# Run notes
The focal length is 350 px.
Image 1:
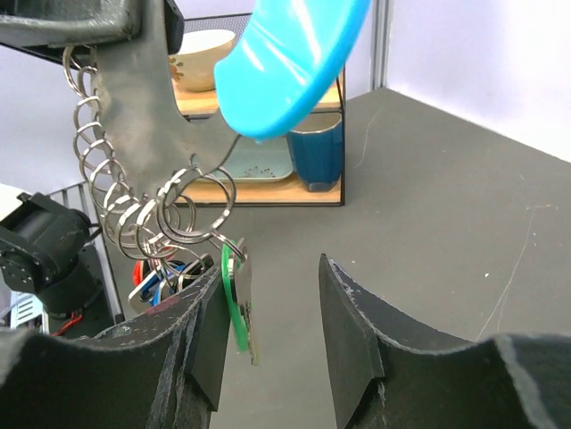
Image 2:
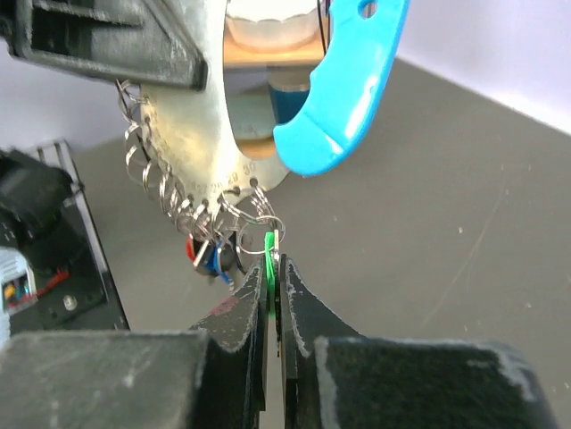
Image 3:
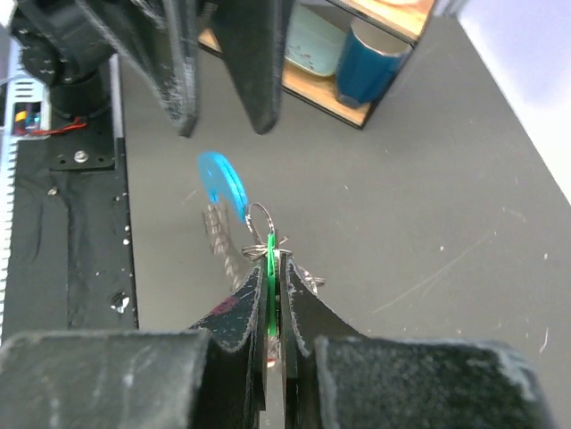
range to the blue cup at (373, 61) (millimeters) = 454
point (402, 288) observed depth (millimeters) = 451
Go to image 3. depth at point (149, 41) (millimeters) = 138
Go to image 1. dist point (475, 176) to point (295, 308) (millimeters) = 379
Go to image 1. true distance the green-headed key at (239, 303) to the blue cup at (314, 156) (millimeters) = 393
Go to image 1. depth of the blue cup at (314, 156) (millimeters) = 499
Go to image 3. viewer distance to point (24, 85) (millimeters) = 442
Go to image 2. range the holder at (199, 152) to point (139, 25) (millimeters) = 60
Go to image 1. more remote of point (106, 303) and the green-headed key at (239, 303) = point (106, 303)
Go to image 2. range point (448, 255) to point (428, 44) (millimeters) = 535
